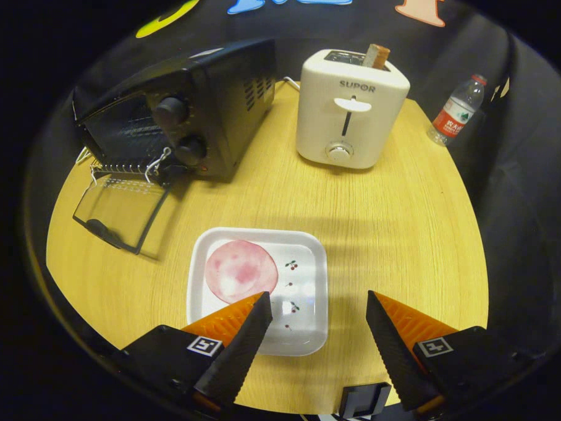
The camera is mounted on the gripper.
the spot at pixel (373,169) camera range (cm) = 29
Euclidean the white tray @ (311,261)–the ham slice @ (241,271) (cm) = 8
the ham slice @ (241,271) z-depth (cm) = 20
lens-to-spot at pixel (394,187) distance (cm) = 26
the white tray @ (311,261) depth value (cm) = 20
